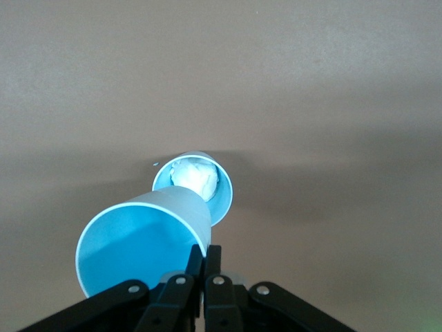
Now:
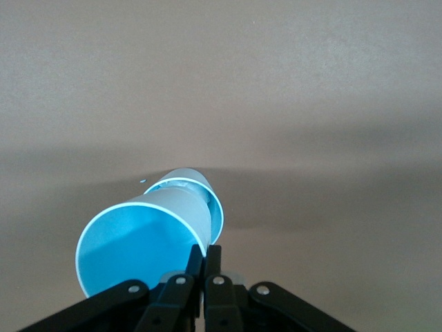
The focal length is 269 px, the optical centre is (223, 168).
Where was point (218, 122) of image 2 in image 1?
[225, 107]
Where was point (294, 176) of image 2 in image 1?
[297, 158]
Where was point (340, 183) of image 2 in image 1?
[341, 164]
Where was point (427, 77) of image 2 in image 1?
[421, 61]
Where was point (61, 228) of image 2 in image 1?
[80, 210]
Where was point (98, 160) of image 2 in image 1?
[114, 145]
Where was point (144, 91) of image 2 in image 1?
[156, 79]
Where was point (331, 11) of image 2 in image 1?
[330, 0]
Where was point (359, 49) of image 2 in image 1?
[356, 35]
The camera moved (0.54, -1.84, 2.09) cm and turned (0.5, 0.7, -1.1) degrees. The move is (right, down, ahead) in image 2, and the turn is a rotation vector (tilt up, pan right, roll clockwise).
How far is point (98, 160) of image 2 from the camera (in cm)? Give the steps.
Match in image 1: (114, 145)
Lens distortion: small
Corrected for the turn = (114, 145) rotated by (-0.5, -0.7, 1.1) degrees = (111, 145)
Shift in y = 145 - 160 = -15 px
Pixels from centre = 145 - 168 = -23 px
Depth = (focal length × move down - pixels from centre × move ahead) / shift = (269 × (-1.84) - (-23) × 2.09) / (-15) = (-494.96 - (-48.07)) / (-15) = -446.89 / (-15) = 29.8 cm
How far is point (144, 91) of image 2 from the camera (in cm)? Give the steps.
Match in image 1: (156, 79)
Lens distortion: small
Corrected for the turn = (156, 79) rotated by (-0.5, -0.7, 1.1) degrees = (154, 80)
Shift in y = 80 - 91 = -11 px
Pixels from centre = 80 - 168 = -88 px
Depth = (focal length × move down - pixels from centre × move ahead) / shift = (269 × (-1.84) - (-88) × 2.09) / (-11) = (-494.96 - (-183.92)) / (-11) = -311.04 / (-11) = 28.3 cm
